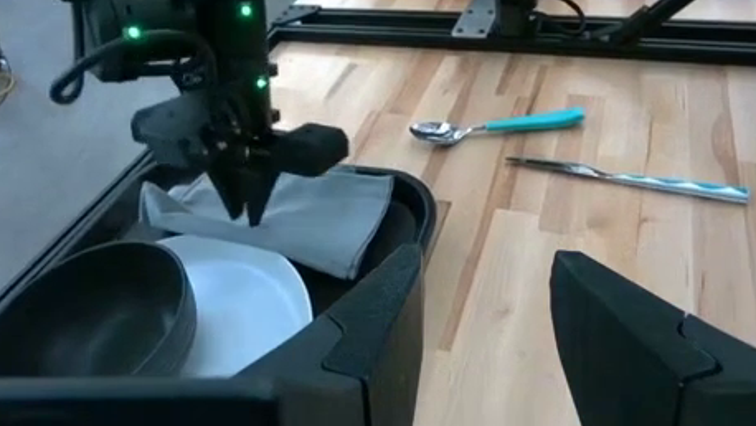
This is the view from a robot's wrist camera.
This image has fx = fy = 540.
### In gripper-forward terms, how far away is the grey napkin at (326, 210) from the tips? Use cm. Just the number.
37.9

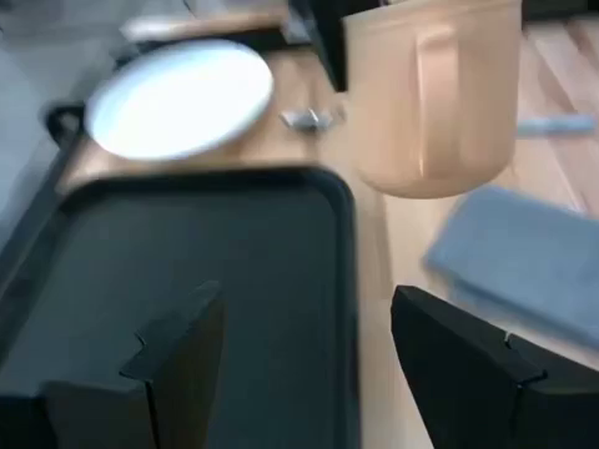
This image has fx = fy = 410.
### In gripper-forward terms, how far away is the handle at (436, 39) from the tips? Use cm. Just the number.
7.4

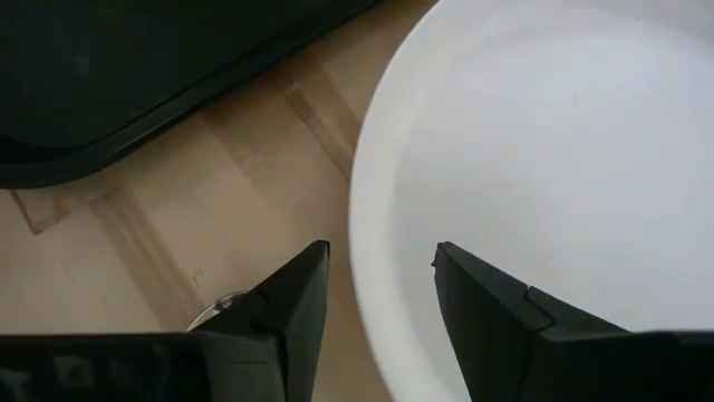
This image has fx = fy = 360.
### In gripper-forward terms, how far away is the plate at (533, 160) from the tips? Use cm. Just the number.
6.7

